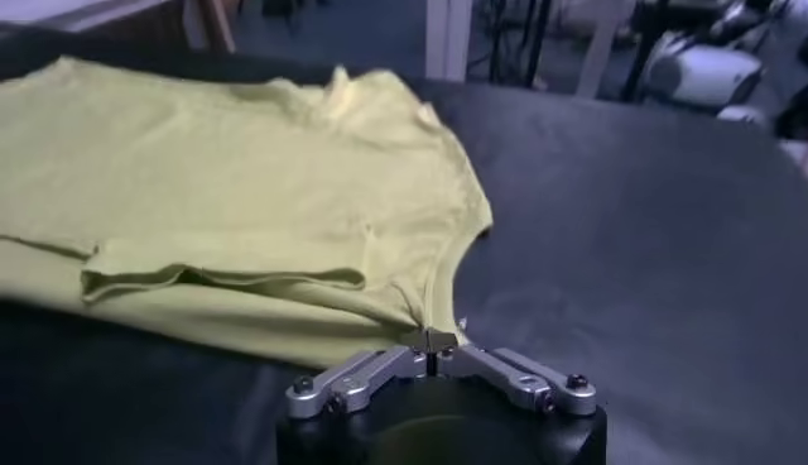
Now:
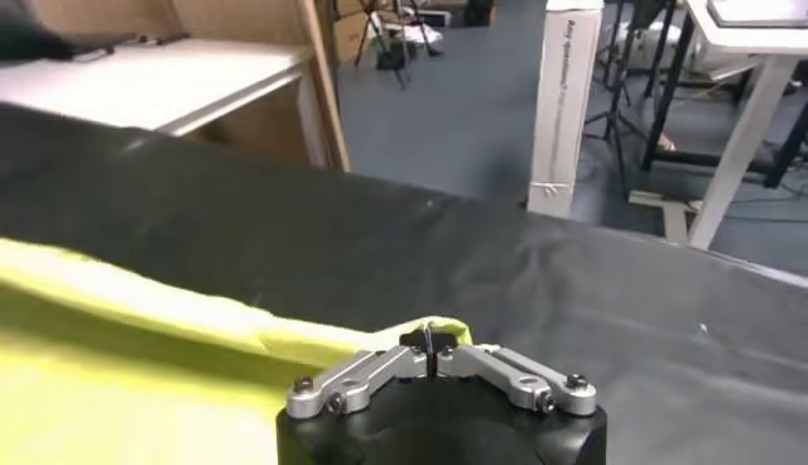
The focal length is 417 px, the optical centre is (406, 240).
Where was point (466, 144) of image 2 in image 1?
hidden
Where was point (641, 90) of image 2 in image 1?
[519, 41]
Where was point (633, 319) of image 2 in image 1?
[502, 130]
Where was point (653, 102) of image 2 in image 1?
[528, 51]
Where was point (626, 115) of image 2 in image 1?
[506, 60]
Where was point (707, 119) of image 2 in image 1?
[572, 66]
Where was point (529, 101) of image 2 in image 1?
[419, 49]
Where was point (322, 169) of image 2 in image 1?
[229, 52]
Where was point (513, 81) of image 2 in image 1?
[403, 30]
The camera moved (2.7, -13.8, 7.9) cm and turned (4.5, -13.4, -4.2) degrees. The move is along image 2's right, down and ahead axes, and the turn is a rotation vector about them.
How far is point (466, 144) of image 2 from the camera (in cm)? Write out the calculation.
Match in image 1: hidden, so can't triangulate
Depth by eye: about 240.0 cm
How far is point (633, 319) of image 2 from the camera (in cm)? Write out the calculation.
Match in image 1: (502, 130)
Lens distortion: small
Without the rotation = (502, 130) rotated by (-4.5, 13.4, 4.2) degrees = (617, 168)
Shift in y = 168 - 319 = -151 px
Pixels from centre = 168 - 240 = -72 px
Depth = (focal length * move down - pixels from centre * move ahead) / shift = (417 * (-13.8) - (-72) * 7.9) / (-151) = (-5754.6 - (-568.8)) / (-151) = -5185.8 / (-151) = 34.3 cm
